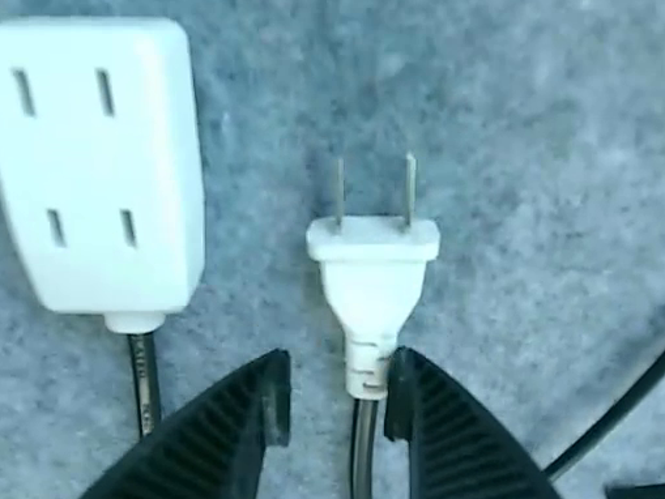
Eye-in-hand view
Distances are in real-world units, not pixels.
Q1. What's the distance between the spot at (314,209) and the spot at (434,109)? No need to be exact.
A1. Around 29 millimetres.

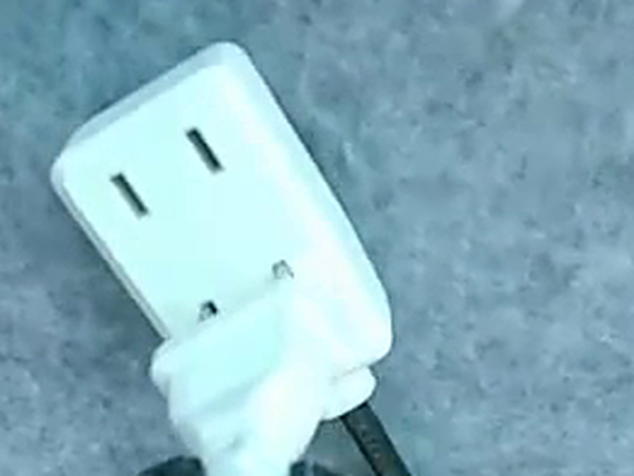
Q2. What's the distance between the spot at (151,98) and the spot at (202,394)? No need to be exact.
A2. Around 42 millimetres.

